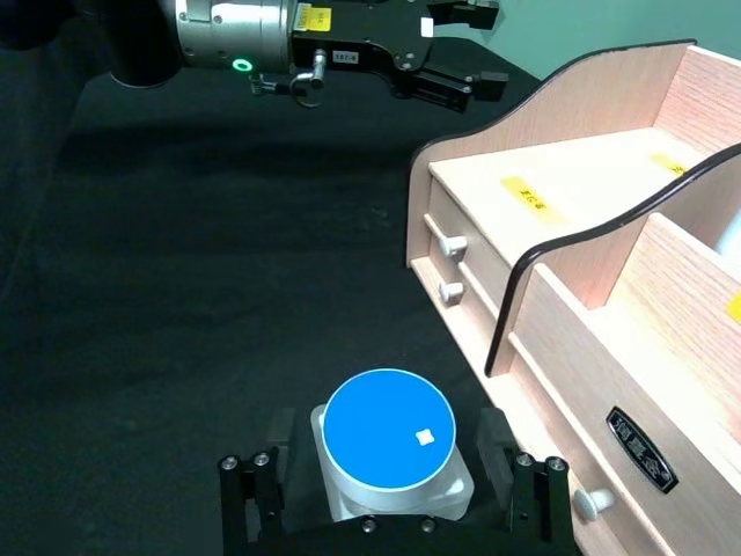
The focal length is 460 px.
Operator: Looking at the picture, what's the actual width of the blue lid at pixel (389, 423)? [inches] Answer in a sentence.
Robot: In reality, the blue lid at pixel (389, 423) is 2.0 in wide.
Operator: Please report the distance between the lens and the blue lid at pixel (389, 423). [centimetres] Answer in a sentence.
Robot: Relative to the camera, the blue lid at pixel (389, 423) sits at a depth of 18.0 cm.
